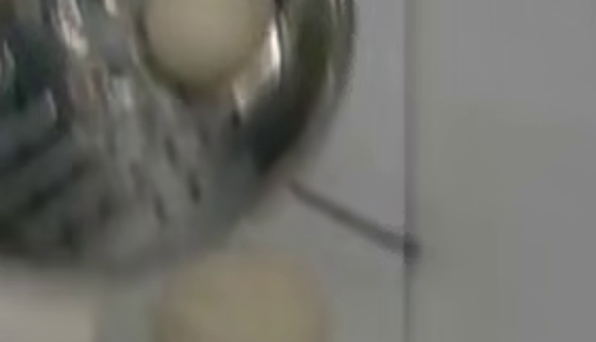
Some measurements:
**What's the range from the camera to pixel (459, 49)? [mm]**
about 695 millimetres

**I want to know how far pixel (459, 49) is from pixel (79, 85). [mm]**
about 432 millimetres

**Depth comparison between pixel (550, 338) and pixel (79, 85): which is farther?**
pixel (550, 338)

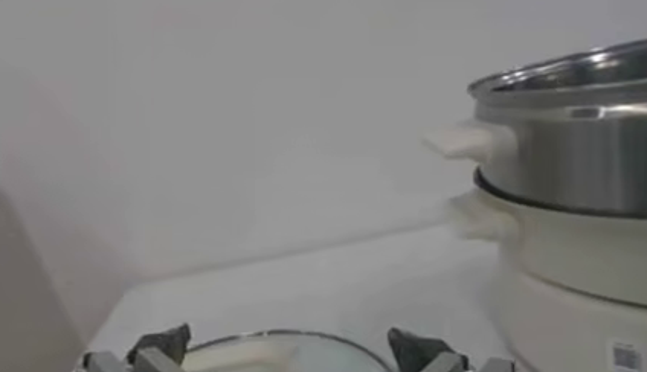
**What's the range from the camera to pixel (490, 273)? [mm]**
about 585 millimetres

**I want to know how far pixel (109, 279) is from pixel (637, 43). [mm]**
about 718 millimetres

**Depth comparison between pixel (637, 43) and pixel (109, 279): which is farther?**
pixel (109, 279)

